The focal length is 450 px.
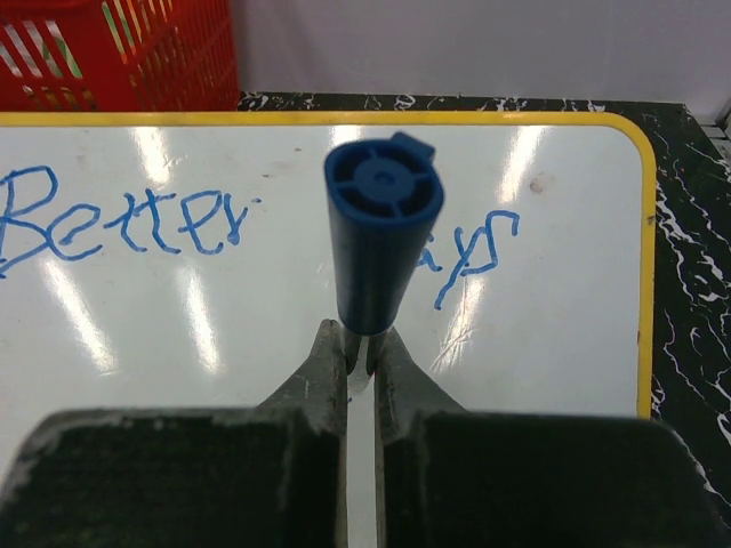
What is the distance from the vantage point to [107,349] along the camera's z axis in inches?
7.78

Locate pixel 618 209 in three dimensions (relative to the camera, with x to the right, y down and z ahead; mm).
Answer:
(112, -31, 200)

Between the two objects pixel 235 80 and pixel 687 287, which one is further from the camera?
pixel 235 80

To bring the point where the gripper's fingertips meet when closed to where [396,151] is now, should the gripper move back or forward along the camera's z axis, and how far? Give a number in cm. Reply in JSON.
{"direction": "back", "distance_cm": 9.8}

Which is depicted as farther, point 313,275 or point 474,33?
point 474,33

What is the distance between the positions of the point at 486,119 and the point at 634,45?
1.637 feet

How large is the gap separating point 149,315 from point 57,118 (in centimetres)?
9.7

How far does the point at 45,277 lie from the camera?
199 mm

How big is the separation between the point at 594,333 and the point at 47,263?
0.249m

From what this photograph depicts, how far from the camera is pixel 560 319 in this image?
0.201 meters

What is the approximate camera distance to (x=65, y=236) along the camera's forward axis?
20.0 centimetres

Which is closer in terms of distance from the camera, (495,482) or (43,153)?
(495,482)

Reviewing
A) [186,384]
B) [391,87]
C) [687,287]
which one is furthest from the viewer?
[391,87]

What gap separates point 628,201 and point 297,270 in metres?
0.153

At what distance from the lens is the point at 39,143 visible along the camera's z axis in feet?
0.651

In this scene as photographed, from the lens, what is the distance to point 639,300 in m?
0.201

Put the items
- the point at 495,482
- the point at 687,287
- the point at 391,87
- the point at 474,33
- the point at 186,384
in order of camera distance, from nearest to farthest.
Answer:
the point at 495,482, the point at 186,384, the point at 687,287, the point at 474,33, the point at 391,87

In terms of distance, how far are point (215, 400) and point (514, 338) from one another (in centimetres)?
13.6

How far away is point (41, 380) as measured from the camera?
196 mm

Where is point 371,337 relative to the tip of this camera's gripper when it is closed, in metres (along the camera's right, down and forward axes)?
(0.002, -0.007, -0.056)

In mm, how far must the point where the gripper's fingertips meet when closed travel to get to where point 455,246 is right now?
75

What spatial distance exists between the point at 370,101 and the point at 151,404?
0.526 metres

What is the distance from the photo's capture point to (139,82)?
1.155 feet

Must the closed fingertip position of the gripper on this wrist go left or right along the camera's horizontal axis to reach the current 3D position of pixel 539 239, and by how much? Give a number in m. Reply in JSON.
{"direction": "right", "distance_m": 0.078}

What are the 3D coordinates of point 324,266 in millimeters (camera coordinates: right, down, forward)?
(-20, -6, 202)

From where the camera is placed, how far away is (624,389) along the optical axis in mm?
202

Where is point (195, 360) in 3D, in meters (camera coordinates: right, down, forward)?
(-0.077, 0.036, 0.198)
